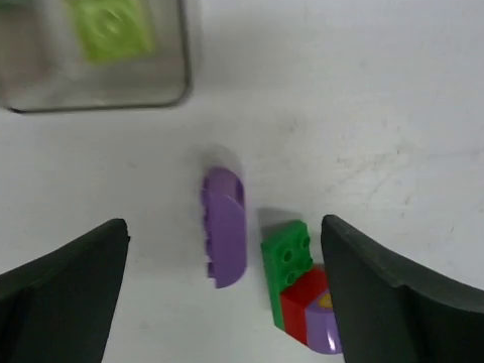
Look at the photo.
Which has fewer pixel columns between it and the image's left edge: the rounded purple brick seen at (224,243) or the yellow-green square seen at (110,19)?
the yellow-green square
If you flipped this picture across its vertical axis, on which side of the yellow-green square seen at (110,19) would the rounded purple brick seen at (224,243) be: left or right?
left
